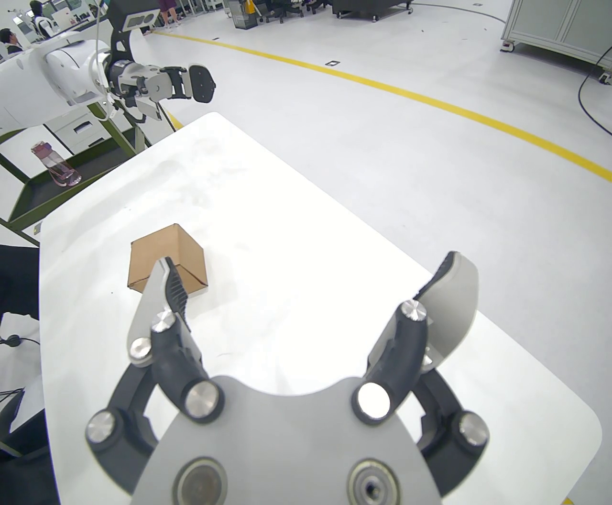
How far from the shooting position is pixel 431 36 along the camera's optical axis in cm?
227.0

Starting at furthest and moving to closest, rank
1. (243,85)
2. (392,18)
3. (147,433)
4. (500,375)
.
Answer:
(392,18)
(243,85)
(500,375)
(147,433)

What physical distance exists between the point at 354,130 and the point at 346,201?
2.071 feet

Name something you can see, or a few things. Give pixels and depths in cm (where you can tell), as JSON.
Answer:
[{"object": "bottle", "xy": [54, 165], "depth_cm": 84.4}, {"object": "tray", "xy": [21, 202]}]

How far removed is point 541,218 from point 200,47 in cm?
378.2

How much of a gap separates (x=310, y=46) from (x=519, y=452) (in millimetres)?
3271

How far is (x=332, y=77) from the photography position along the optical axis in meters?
2.003

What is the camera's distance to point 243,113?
6.070ft

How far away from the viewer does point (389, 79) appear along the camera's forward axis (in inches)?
72.45

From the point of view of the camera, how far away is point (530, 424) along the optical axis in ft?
0.686

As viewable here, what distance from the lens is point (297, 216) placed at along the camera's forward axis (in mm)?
417

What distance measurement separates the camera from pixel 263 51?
2.507 metres

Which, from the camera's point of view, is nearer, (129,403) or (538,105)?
(129,403)

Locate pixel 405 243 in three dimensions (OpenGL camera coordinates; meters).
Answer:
(0.473, -0.017, -1.031)

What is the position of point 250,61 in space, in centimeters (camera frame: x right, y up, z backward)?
(-57.2, 196.4, -244.1)

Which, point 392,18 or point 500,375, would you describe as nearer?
point 500,375

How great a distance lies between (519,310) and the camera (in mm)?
798

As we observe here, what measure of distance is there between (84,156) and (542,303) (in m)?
2.067
